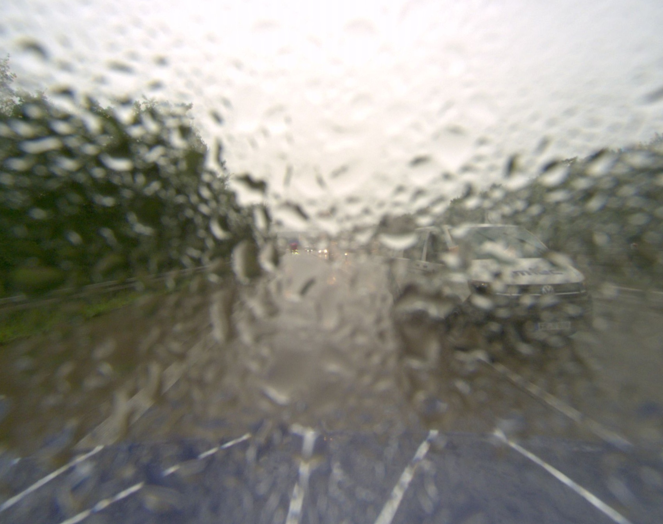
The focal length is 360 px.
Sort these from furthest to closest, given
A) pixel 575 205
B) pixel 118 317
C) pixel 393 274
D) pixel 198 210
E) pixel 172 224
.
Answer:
1. pixel 575 205
2. pixel 198 210
3. pixel 172 224
4. pixel 118 317
5. pixel 393 274

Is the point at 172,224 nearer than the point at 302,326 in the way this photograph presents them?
No

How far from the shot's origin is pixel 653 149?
4448 cm

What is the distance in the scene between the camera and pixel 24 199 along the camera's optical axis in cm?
1223

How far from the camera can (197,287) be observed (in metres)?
16.4

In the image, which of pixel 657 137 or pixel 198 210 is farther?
pixel 657 137

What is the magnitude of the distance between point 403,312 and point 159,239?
18.6m

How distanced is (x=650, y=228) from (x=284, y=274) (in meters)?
39.8

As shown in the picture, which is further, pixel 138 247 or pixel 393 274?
pixel 138 247

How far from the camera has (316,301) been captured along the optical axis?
1097cm

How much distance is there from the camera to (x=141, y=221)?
67.6 feet

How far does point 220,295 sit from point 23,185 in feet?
32.0

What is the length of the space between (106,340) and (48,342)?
4.41 ft

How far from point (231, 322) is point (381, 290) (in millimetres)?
3982

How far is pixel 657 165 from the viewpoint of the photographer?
4015cm

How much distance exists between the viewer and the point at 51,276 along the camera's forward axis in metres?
13.0

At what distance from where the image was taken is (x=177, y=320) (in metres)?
8.59

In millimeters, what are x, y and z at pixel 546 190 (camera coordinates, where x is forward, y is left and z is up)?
(59147, -34280, 11562)

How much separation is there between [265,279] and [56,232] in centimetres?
948

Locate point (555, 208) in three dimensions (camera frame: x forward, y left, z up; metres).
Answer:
(56.37, -34.02, 8.29)

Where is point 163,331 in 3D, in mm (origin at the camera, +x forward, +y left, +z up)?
(7193, 3490, -1424)

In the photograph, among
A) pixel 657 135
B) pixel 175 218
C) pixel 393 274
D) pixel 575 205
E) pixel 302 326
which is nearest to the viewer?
pixel 302 326

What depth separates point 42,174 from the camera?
11853mm
